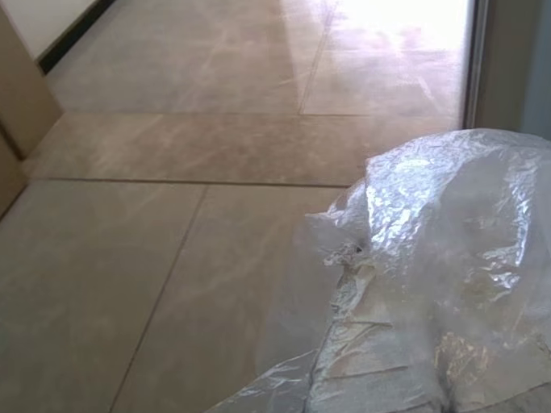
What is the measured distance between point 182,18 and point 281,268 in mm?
1100

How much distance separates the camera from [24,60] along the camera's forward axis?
130.5 cm

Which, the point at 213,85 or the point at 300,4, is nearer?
the point at 213,85

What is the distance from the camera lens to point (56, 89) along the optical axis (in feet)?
5.039

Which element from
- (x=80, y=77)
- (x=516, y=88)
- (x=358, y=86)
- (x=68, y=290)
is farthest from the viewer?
(x=80, y=77)

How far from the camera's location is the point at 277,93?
1.366m

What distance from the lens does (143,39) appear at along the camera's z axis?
168.0cm

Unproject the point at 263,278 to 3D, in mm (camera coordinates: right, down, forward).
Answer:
(-18, 130, 952)

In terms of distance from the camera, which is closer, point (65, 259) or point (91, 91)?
point (65, 259)

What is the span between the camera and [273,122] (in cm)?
127.7

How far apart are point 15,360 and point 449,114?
992 millimetres

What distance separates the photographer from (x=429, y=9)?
5.169 feet

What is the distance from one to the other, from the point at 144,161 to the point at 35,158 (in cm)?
26.4

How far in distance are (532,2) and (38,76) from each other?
1.128 meters

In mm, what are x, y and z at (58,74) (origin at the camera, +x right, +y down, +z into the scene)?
(-596, -370, 1594)

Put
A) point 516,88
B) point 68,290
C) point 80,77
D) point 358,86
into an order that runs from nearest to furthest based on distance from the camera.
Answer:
point 516,88 < point 68,290 < point 358,86 < point 80,77

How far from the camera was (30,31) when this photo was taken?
61.49 inches

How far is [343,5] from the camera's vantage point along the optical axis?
5.473 ft

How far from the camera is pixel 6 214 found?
47.02 inches

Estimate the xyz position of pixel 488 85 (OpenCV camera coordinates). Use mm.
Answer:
(356, -205, 828)

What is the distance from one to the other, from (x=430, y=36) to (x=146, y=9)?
37.57 inches

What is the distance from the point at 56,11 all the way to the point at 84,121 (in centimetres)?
47.1

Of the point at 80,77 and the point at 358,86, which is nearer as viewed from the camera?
the point at 358,86
